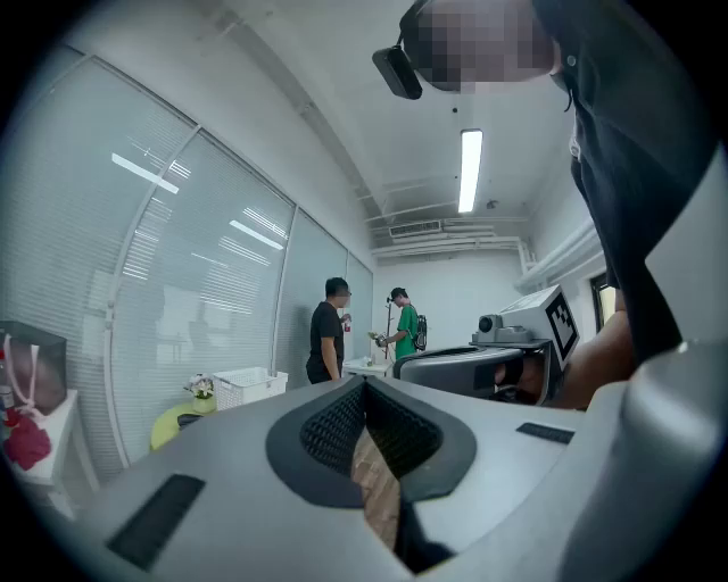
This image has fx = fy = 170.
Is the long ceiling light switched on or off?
switched on
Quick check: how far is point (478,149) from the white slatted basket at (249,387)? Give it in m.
2.50
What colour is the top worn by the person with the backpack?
The person with the backpack is wearing a green top.
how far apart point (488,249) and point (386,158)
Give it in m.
2.54
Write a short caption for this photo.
Gripper's view of people in a bright room
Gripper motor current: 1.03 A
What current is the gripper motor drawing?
The gripper motor is drawing 1.03 A.
